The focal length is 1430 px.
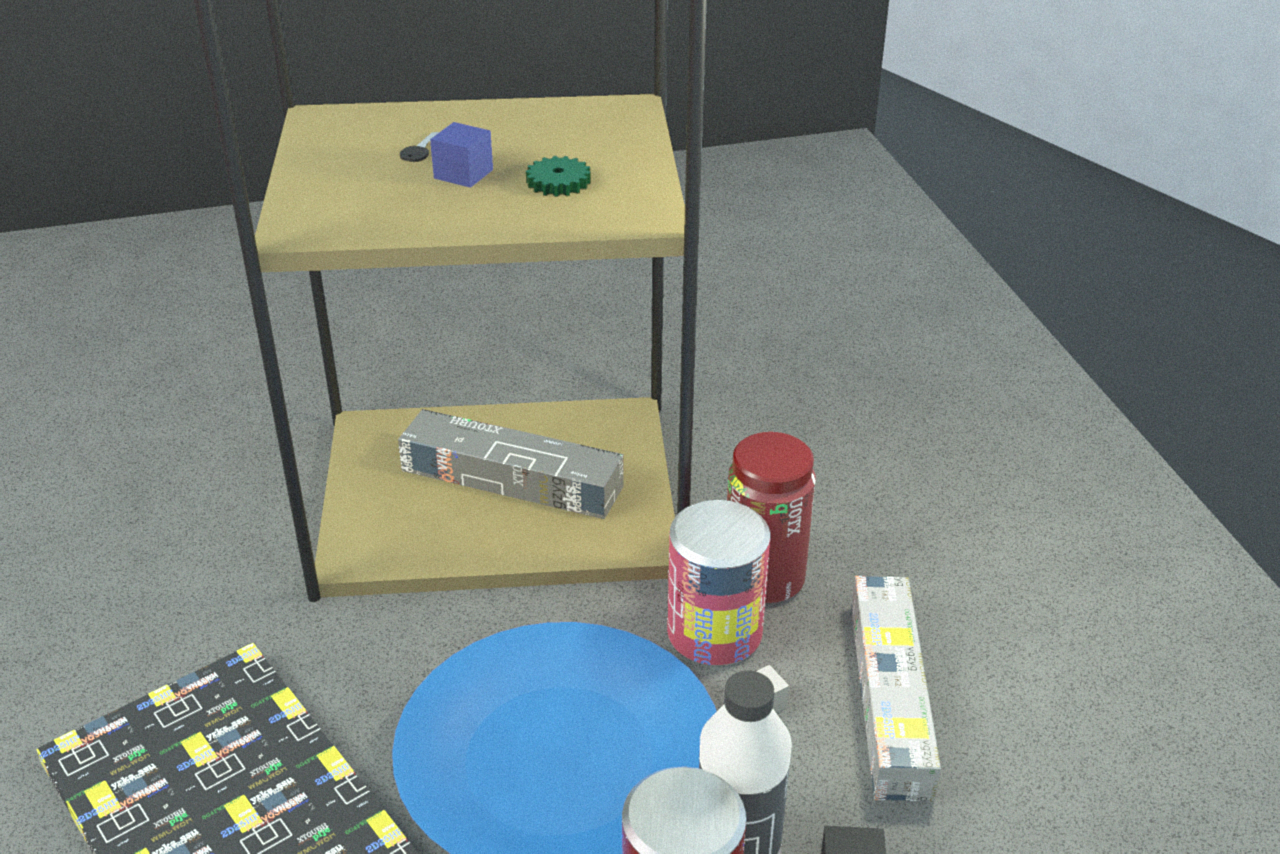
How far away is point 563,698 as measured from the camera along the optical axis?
1.063 m

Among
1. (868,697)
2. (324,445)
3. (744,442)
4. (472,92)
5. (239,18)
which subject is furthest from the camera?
(472,92)

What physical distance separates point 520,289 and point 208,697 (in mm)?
618

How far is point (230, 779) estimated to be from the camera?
987 mm

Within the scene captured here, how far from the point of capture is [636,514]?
1.212 metres

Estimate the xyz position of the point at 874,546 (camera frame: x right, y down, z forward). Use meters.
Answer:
(0.197, 0.100, 1.203)

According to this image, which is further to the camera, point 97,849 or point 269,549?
point 269,549

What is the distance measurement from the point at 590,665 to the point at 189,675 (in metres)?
0.297

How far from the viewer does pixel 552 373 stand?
4.598 feet

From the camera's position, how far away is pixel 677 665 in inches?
41.91

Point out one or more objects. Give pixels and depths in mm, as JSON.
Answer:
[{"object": "plate", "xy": [544, 738], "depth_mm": 1033}, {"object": "jar", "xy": [779, 500], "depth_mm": 1078}]

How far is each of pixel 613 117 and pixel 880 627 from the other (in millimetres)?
445

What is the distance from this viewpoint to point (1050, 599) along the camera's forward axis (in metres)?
1.154

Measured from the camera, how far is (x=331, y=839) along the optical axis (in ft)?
3.110

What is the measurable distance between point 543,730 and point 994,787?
32.2 cm

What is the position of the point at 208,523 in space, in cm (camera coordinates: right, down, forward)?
(-36.9, 8.2, 122.4)

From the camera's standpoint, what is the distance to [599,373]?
140.2cm

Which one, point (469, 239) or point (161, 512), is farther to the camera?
point (161, 512)
